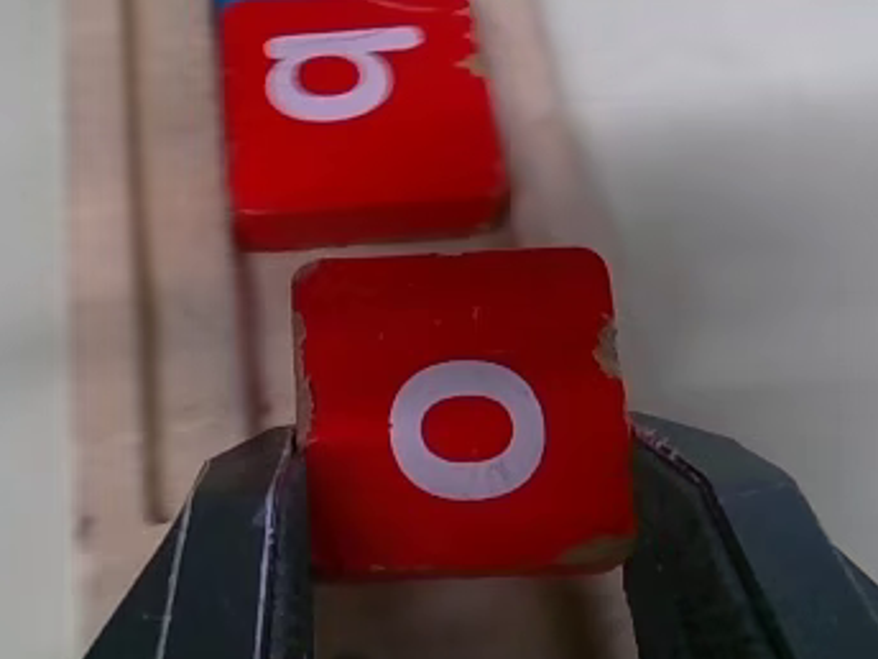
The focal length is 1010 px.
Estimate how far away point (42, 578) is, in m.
0.101
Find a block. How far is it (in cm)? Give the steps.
Position in the image: (463, 430)
Edge pixels: (299, 424), (622, 406)
Span in pixels = sqrt((622 - 299)^2 + (424 - 406)^2) = 324 px
Actual span ≈ 2.9 cm
Distance = focal length * actual span / span in pixels = 1010 * 2.9 / 324 = 9.0 cm
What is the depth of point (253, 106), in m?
0.115
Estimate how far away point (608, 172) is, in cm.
12.1
